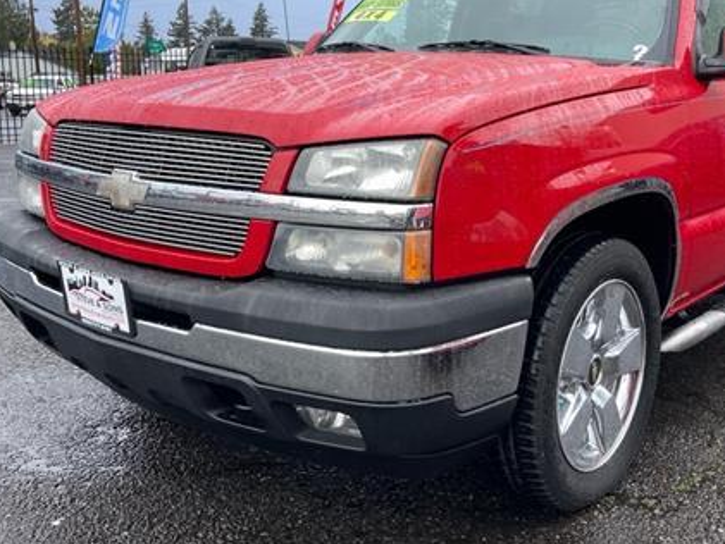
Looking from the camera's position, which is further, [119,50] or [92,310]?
[119,50]

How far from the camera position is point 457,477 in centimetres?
307

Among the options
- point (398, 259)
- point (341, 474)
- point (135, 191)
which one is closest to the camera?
point (398, 259)

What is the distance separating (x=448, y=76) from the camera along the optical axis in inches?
99.7

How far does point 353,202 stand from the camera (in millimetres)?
2115

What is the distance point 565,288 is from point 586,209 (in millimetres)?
225

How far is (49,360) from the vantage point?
437 centimetres

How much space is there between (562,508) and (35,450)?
1.91m

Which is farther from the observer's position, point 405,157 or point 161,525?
point 161,525

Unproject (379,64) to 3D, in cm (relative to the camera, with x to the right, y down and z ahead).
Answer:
(6, -67, 289)

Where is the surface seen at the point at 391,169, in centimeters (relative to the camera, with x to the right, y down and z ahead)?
(7, -24, 211)

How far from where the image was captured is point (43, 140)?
2985 millimetres

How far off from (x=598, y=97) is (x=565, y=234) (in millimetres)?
413

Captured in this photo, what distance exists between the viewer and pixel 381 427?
84.5 inches

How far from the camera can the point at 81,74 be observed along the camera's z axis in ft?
69.6

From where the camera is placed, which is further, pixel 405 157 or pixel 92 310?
pixel 92 310

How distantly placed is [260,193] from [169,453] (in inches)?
56.5

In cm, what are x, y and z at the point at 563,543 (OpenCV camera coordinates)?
(58, 78, 261)

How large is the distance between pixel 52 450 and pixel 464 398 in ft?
6.11

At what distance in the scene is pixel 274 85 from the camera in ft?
8.46

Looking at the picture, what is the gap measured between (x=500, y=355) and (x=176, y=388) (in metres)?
0.84

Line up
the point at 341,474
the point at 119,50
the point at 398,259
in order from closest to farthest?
the point at 398,259
the point at 341,474
the point at 119,50

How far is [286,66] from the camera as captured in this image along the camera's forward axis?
10.1ft
